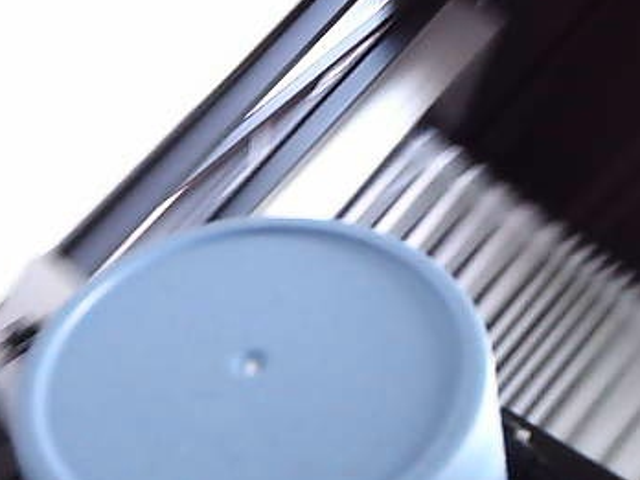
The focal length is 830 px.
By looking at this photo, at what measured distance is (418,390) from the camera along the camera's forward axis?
0.093 meters

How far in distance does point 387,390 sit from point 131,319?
33 mm

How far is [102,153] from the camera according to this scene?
4.814 feet

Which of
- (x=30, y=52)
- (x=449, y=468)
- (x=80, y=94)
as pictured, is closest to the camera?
(x=449, y=468)

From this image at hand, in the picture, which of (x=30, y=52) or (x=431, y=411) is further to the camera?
(x=30, y=52)

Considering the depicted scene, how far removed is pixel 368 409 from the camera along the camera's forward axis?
0.092 m

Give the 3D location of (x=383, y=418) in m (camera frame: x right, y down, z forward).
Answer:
(0.007, 0.020, 0.091)

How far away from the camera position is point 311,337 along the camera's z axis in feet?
0.326

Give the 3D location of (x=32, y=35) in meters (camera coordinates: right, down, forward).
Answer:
(-0.380, -0.269, 1.101)

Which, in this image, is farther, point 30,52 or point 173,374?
point 30,52

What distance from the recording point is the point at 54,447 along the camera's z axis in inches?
3.53

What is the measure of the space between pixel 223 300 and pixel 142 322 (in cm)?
1.0

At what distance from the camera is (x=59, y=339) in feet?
0.331

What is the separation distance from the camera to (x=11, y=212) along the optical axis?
1.356m

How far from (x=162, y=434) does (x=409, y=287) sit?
0.035m

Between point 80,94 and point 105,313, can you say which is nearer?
point 105,313

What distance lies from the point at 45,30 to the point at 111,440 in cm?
112.1

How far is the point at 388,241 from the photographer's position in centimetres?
11.0

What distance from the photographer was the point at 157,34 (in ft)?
4.405

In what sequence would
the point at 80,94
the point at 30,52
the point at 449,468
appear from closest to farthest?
1. the point at 449,468
2. the point at 30,52
3. the point at 80,94

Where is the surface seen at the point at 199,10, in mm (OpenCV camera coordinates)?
(-201, -383, 1401)

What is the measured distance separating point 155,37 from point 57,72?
0.664 ft
